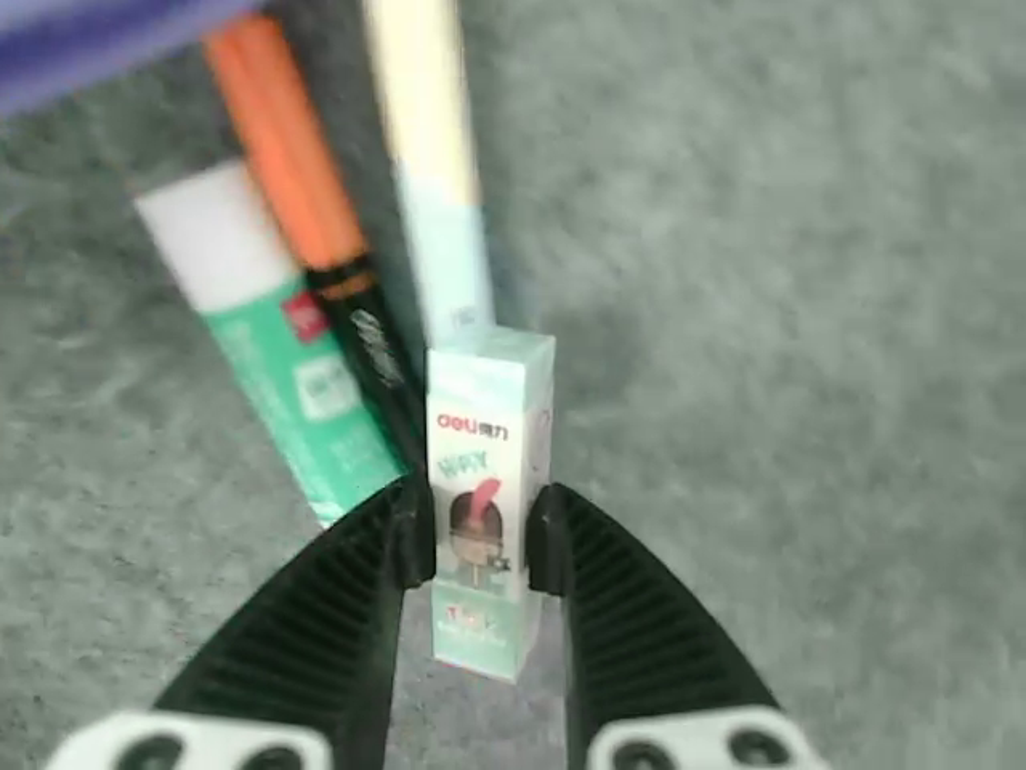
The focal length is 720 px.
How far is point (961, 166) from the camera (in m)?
0.126
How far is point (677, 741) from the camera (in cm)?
7.4
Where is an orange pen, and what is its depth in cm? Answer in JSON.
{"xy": [250, 63], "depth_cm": 11.3}
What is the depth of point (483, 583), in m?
0.125
